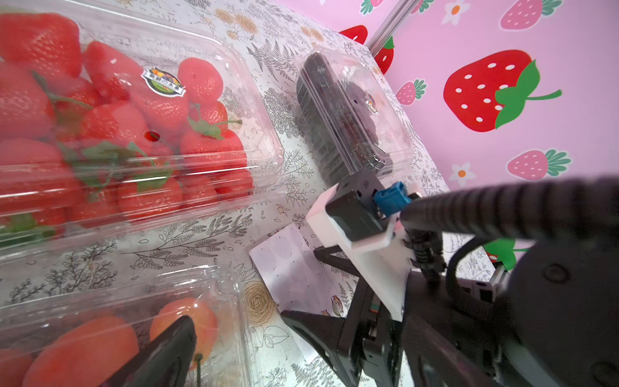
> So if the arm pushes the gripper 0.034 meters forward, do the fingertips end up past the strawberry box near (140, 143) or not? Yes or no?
no
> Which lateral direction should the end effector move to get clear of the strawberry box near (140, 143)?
right
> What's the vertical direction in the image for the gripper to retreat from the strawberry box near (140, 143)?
down
